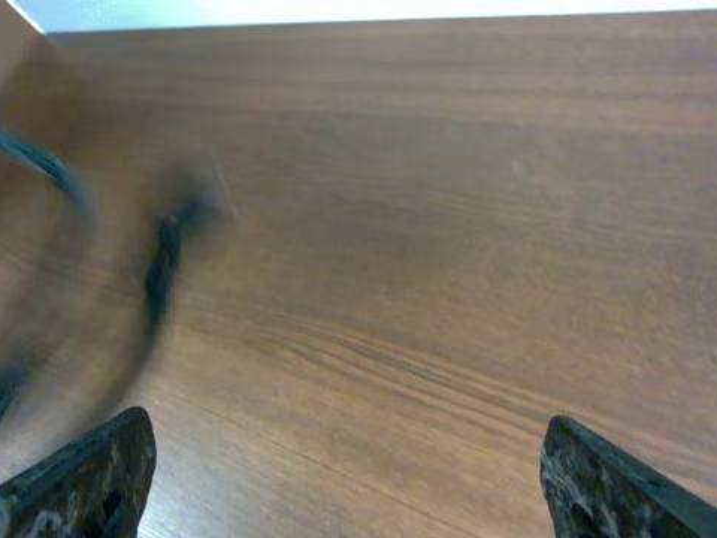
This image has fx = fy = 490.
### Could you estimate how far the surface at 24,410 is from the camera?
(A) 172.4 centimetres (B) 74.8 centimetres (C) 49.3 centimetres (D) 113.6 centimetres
C

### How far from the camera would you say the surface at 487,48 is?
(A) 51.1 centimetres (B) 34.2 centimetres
A

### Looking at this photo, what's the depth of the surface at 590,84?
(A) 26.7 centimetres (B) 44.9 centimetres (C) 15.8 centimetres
B

